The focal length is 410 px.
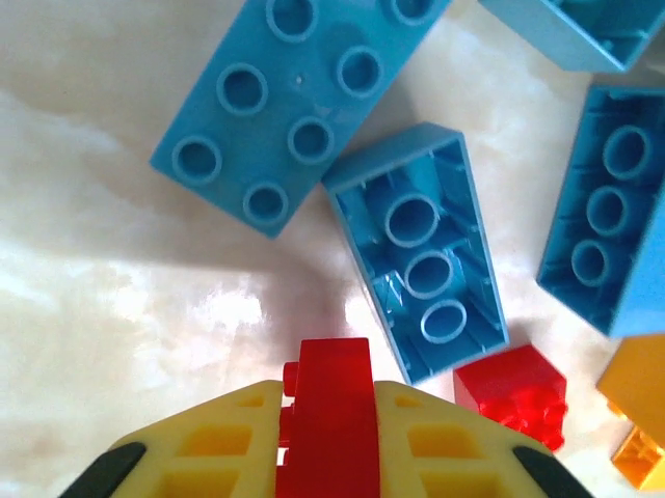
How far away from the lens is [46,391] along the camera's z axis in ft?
0.403

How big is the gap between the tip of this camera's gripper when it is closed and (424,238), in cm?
4.4

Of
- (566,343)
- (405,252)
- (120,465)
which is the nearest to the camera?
(120,465)

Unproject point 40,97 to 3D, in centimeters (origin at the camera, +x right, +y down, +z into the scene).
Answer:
(-6.4, -3.5, 9.1)

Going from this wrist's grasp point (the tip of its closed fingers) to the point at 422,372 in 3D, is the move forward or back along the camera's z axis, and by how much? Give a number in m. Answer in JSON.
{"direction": "forward", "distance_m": 0.022}

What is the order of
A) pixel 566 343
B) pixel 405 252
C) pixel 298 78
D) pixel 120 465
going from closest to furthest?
pixel 120 465
pixel 298 78
pixel 405 252
pixel 566 343

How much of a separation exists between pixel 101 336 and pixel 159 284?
0.080 ft

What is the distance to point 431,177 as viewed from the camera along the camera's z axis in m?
0.105

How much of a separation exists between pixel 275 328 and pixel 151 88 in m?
0.075

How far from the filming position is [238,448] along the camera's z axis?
7.1 cm

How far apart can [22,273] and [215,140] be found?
69mm

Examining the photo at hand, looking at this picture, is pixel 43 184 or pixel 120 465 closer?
pixel 120 465

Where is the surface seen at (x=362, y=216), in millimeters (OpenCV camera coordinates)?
(10, -9, 107)

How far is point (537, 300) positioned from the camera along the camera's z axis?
143 millimetres

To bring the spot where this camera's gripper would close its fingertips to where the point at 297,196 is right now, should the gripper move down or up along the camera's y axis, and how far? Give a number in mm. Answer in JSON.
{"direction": "up", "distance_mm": 47}

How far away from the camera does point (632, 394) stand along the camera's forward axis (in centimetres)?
15.4

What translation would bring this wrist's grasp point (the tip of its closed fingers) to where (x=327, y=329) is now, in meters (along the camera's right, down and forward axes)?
(0.000, -0.010, 0.038)

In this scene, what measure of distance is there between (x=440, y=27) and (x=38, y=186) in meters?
0.105

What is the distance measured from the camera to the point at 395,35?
80 millimetres

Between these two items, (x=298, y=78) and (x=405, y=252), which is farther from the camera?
(x=405, y=252)

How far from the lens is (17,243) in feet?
0.338

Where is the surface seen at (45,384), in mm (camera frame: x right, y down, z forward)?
(-84, 40, 122)

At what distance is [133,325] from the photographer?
11.8 cm

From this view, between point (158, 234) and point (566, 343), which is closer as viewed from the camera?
point (158, 234)

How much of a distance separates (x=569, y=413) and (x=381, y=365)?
0.096m

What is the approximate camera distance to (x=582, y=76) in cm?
11.1

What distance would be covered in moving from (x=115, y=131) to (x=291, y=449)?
0.081 meters
